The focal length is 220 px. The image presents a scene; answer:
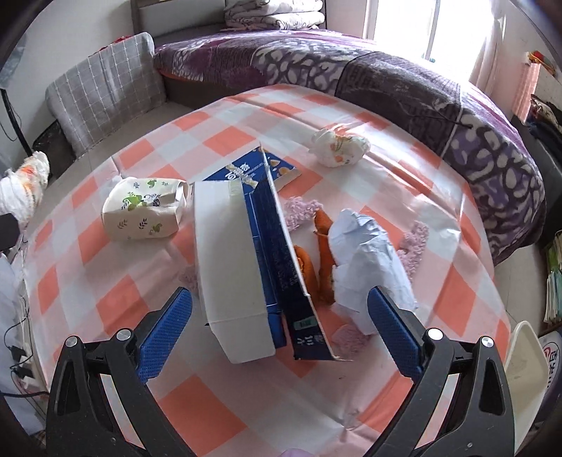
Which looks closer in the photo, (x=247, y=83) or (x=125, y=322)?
(x=125, y=322)

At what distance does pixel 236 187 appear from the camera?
155 mm

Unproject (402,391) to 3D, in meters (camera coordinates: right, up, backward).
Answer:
(0.096, -0.128, -0.116)

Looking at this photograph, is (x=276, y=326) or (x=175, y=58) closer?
(x=276, y=326)

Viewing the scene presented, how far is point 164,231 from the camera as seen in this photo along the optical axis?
18.1cm

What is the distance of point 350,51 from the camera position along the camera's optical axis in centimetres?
38.4

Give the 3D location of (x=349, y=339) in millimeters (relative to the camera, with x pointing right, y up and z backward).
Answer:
(52, -84, -144)

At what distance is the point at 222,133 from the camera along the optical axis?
0.950 ft

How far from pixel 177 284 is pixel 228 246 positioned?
7.5cm

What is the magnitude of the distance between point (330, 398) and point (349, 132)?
1.054 ft

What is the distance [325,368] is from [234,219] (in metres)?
0.126

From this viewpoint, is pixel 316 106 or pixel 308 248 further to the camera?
pixel 316 106

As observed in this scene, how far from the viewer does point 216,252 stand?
0.131 m

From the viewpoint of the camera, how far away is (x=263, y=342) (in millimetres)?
109

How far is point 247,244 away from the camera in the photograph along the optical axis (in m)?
0.136

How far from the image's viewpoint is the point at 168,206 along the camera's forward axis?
177 mm

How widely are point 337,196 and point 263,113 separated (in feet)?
0.637

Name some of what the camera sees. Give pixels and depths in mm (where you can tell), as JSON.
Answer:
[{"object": "torn blue-and-white box", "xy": [239, 267], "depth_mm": 128}, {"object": "crumpled pale paper", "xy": [369, 253], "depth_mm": 118}, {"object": "white bin", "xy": [527, 355]}, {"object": "small tissue wad", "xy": [339, 146], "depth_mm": 222}, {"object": "leaf-print tissue pack", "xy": [144, 211], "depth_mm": 165}]
